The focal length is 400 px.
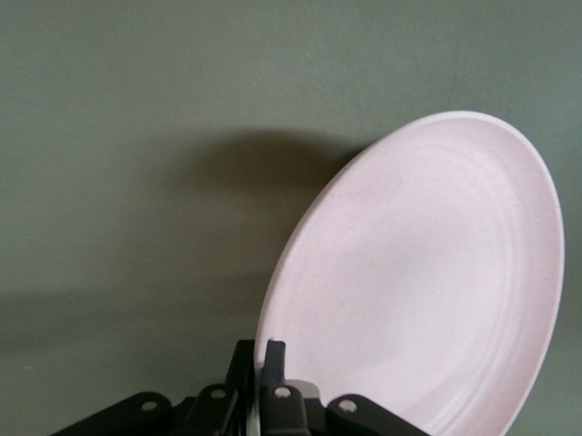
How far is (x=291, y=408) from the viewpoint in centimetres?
10.9

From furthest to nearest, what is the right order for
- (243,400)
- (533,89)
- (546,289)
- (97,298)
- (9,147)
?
(533,89), (546,289), (97,298), (9,147), (243,400)

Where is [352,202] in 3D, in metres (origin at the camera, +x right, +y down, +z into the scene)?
(0.032, -0.008, 0.208)

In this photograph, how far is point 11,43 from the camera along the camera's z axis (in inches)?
7.09

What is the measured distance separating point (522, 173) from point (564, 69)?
5.73 inches

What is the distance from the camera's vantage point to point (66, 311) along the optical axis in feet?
0.704

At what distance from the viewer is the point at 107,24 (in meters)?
0.193

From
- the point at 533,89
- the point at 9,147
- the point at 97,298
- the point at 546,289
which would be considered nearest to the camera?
the point at 9,147

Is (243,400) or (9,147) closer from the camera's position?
(243,400)

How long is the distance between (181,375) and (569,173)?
355 mm

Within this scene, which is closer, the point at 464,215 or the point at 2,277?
the point at 2,277

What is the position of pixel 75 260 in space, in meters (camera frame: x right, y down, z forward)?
(-0.117, 0.023, 0.211)

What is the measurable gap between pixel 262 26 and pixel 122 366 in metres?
0.215

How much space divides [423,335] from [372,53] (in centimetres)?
18.1

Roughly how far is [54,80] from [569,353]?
1.663 ft

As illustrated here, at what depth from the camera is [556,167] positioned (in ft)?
1.105

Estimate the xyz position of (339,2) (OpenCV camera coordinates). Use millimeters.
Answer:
(28, -126, 234)

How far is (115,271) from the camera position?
22.0cm

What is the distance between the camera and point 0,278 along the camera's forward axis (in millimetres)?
199

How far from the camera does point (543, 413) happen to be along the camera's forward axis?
0.418 metres

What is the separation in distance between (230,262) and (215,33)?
0.430ft

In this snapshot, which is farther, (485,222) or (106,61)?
(485,222)

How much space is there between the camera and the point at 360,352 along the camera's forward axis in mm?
236
